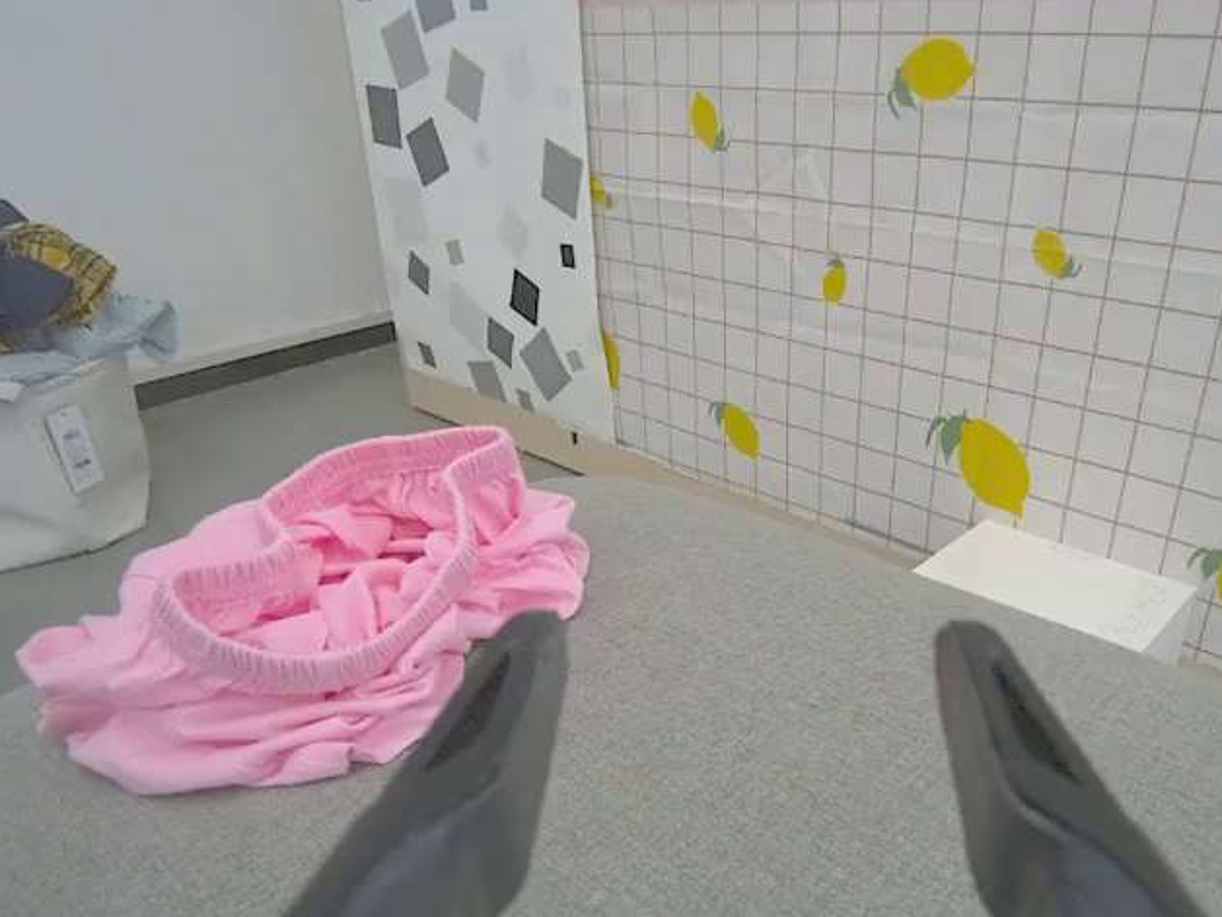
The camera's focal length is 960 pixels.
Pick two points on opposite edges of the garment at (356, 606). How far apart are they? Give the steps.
Physical size: about 22.3 cm
Endpoints: (77, 759), (560, 496)
Apparent size = sqrt((560 - 77)^2 + (759 - 496)^2) = 550 px
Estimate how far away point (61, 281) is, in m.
1.191
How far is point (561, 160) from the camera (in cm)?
122.2
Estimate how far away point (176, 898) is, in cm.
30.7
